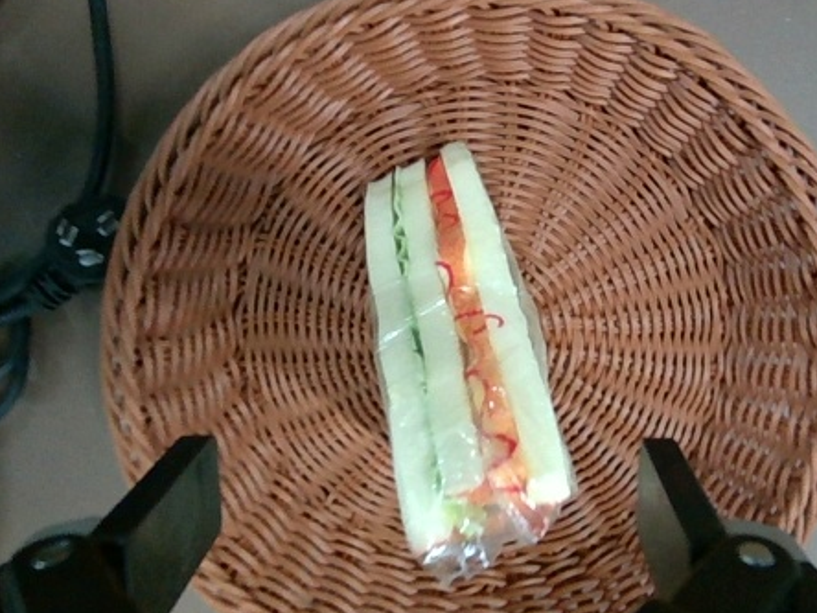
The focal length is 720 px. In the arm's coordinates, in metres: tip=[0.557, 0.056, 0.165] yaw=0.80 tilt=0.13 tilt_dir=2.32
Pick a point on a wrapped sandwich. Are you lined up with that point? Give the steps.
Wrapped sandwich: at (455, 365)
Spot straight below the gripper: (445, 382)
Gap right in the image ≈ 0.003 m
Gap up in the image ≈ 0.004 m
Image right, in the arm's axes = (cos(yaw), sin(yaw)) = (cos(0.80), sin(0.80)) = (0.697, 0.717)
Image up, in the arm's axes = (-sin(yaw), cos(yaw)) = (-0.717, 0.697)
Move = gap right * image right + gap up * image up = 0.003 * (0.697, 0.717) + 0.004 * (-0.717, 0.697) = (-0.001, 0.005) m
Goal = tip + move = (0.557, 0.056) + (-0.001, 0.005) = (0.556, 0.061) m
Distance to move = sqrt((-0.001)^2 + 0.005^2) = 0.005 m
Lined up (within 0.02 m)? 0.005 < 0.02, so yes
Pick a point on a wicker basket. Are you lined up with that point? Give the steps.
Wicker basket: at (724, 173)
Spot straight below the gripper: (445, 382)
Gap right in the image ≈ 0.111 m
Gap up in the image ≈ 0.066 m
Image right, in the arm's axes = (cos(yaw), sin(yaw)) = (cos(0.80), sin(0.80)) = (0.697, 0.717)
Image up, in the arm's axes = (-sin(yaw), cos(yaw)) = (-0.717, 0.697)
Move = gap right * image right + gap up * image up = 0.111 * (0.697, 0.717) + 0.066 * (-0.717, 0.697) = (0.030, 0.126) m
Goal = tip + move = (0.557, 0.056) + (0.030, 0.126) = (0.587, 0.182) m
Distance to move = sqrt(0.030^2 + 0.126^2) = 0.130 m
Lined up (within 0.02 m)? 0.130 >= 0.02, so no
